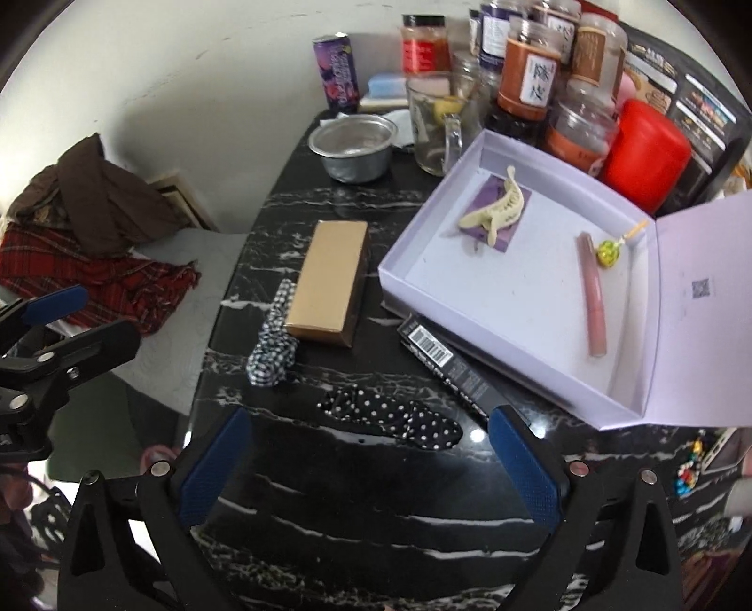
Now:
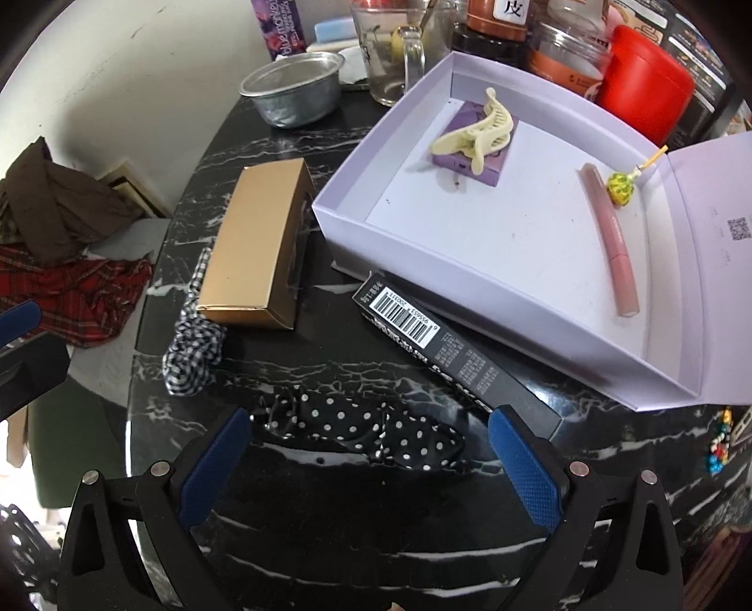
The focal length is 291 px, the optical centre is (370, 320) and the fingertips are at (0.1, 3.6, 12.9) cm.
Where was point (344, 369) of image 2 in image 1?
[385, 378]
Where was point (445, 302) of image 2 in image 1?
[459, 339]
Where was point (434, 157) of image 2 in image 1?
[461, 228]
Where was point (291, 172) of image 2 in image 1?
[358, 233]
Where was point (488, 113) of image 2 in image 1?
[506, 190]
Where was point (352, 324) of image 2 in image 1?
[392, 347]
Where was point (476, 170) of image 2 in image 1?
[490, 242]
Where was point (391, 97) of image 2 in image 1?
[431, 164]
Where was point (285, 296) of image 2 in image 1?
[350, 323]
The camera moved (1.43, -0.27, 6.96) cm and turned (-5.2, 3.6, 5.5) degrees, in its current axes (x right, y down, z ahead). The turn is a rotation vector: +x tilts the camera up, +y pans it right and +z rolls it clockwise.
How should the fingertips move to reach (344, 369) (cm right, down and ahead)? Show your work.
In image 1: (385, 378)
Lens distortion: small
Without the rotation = (385, 378) rotated by (5.2, -3.6, -5.5) degrees = (371, 350)
Parallax in x = 371 - 344 = 27 px
Pixels from centre = 371 - 370 = 1 px
Depth = (focal length * move right - pixels from centre * move ahead) / parallax = (291 * 1.43 - 1 * 6.96) / 27 = (416.13 - 6.96) / 27 = 409.17 / 27 = 15.2 cm
Right of the camera = (x - centre x) * depth / focal length = (344 - 370) * 15.2 / 291 = -1.4 cm
Down from the camera = (y - centre y) * depth / focal length = (369 - 320) * 15.2 / 291 = 2.6 cm
From the fingertips = (right, down, depth) - fingertips = (-1.4, 2.6, 15.2) - (0.1, 3.6, 12.9) = (-1.5, -1.0, 2.3) cm
Between the fingers? no
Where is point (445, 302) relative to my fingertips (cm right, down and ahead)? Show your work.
In image 1: (459, 339)
Lens distortion: small
Without the rotation = (459, 339) rotated by (5.2, -3.6, -5.5) degrees = (439, 305)
Parallax in x = 439 - 445 = -6 px, too small to triangulate
Depth: about 13.9 cm
Right of the camera = (x - centre x) * depth / focal length = (445 - 370) * 13.9 / 291 = 3.6 cm
Down from the camera = (y - centre y) * depth / focal length = (302 - 320) * 13.9 / 291 = -0.9 cm
From the fingertips = (right, down, depth) - fingertips = (3.6, -0.9, 13.9) - (0.1, 3.6, 12.9) = (3.5, -4.5, 1.0) cm
Between the fingers? no
